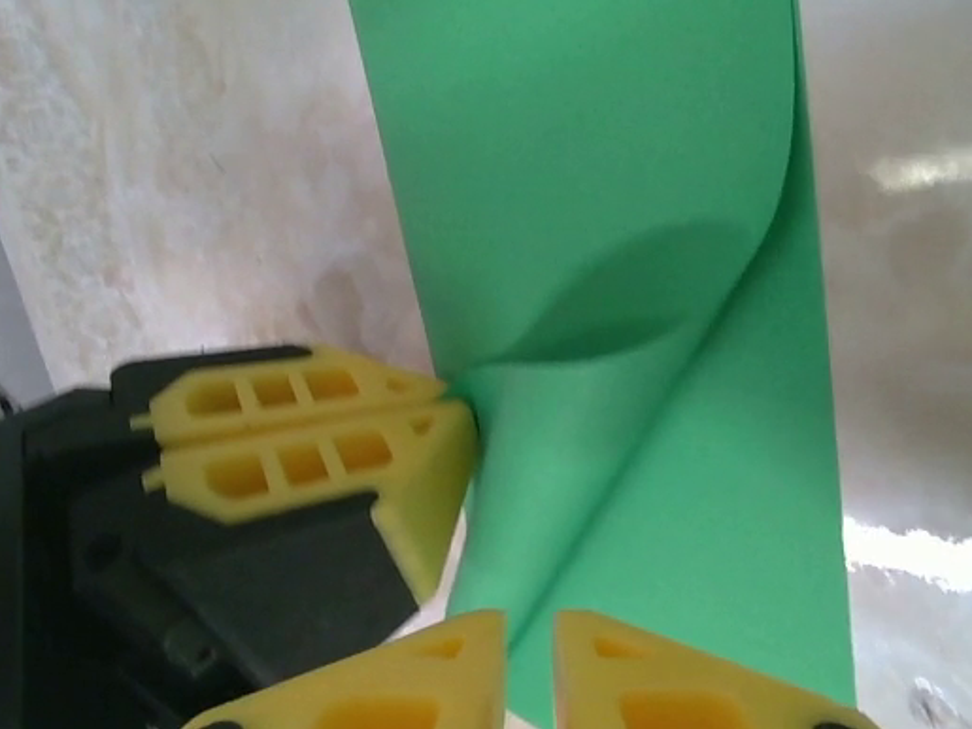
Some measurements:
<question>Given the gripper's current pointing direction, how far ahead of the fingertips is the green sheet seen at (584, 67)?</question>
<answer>The green sheet seen at (584, 67) is 57 mm ahead.</answer>
